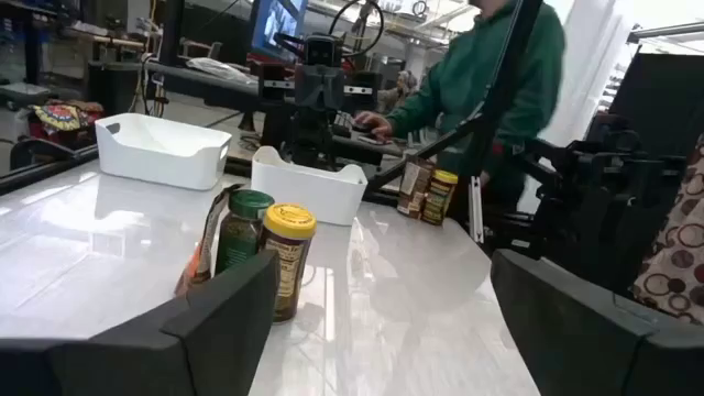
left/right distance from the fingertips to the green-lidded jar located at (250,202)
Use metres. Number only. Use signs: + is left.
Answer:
0.112
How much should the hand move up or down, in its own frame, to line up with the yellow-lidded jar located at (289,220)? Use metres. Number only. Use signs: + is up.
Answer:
-0.069
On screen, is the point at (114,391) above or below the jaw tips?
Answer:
below
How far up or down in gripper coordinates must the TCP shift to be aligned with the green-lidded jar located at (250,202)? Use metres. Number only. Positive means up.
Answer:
-0.063
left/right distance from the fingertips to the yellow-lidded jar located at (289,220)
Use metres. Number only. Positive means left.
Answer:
0.069
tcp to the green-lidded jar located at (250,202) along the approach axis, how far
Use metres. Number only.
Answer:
0.224
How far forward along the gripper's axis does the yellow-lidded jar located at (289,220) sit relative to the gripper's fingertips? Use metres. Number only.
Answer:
0.197
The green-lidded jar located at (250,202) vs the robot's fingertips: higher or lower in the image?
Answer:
higher
